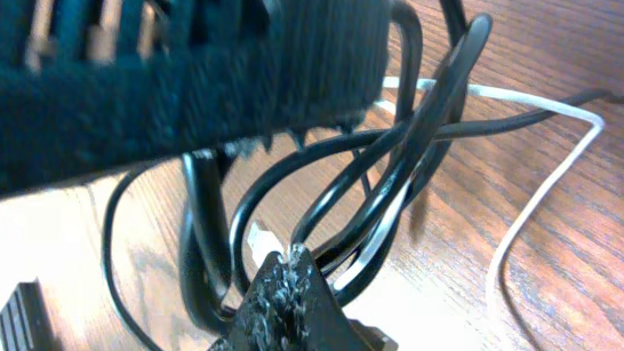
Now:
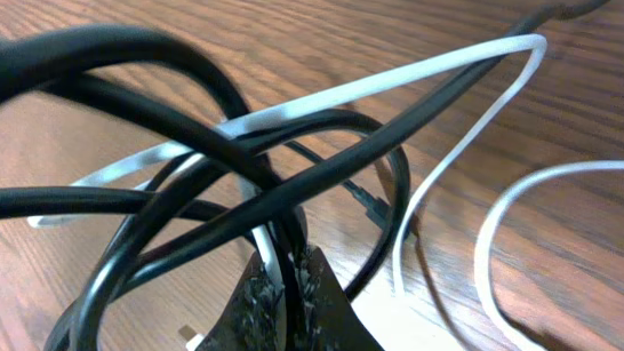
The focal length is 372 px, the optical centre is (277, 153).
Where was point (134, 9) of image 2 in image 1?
hidden
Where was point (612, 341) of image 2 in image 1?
out of view
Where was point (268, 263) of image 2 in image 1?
moved
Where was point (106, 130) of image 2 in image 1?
hidden
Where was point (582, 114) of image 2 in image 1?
out of view
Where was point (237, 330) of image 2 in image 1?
on the gripper
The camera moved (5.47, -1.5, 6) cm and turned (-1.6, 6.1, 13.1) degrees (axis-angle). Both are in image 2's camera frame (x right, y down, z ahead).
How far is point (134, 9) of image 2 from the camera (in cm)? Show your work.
In image 1: hidden, so can't triangulate
Depth ≈ 31.6 cm
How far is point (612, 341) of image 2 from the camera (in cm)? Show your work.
In image 1: out of view, so can't triangulate
Depth ≈ 13.5 cm
